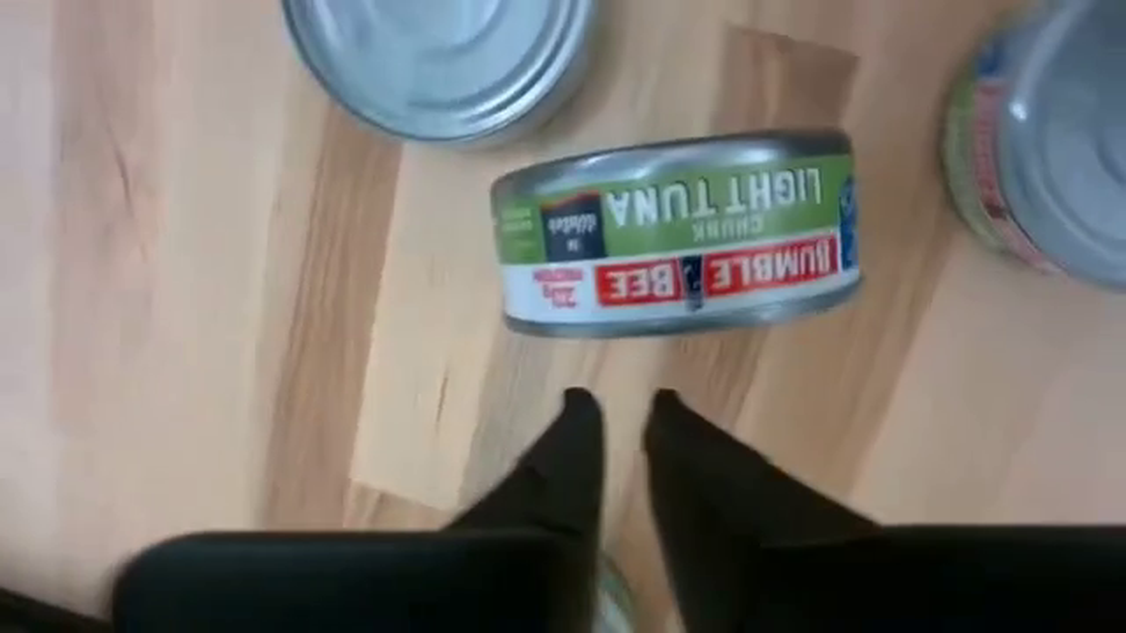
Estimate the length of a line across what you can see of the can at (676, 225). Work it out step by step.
Physical size: about 3.3 cm
Edge pixels: (668, 143), (687, 332)
Size in the image = sqrt((687 - 668)^2 + (332 - 143)^2) = 190 px
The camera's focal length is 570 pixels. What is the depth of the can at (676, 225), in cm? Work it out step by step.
Distance = focal length * physical size / size in the image = 570 * 3.3 / 190 = 9.9 cm
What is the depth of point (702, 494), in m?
0.07
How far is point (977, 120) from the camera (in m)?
0.15
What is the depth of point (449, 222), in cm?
19.3
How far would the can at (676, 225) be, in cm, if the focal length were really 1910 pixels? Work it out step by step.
Distance = focal length * physical size / size in the image = 1910 * 3.3 / 190 = 33.2 cm
